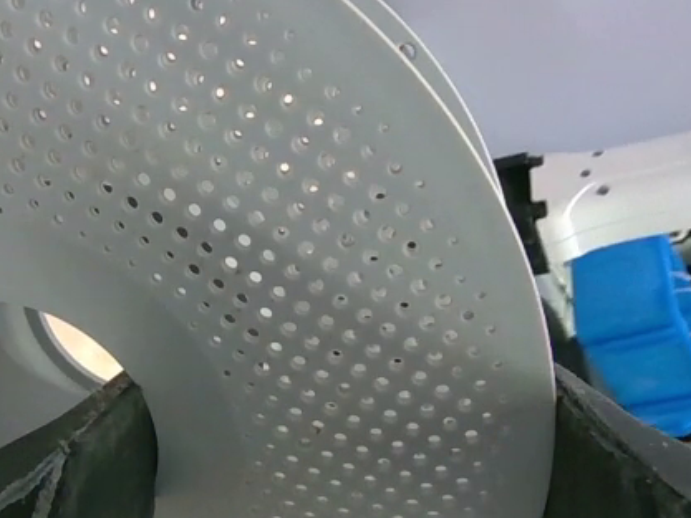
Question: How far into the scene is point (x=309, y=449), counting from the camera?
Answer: ~0.120 m

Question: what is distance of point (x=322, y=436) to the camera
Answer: ~0.119 m

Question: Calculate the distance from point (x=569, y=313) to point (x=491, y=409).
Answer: ~0.866 m

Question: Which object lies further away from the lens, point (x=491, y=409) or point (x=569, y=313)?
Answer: point (x=569, y=313)

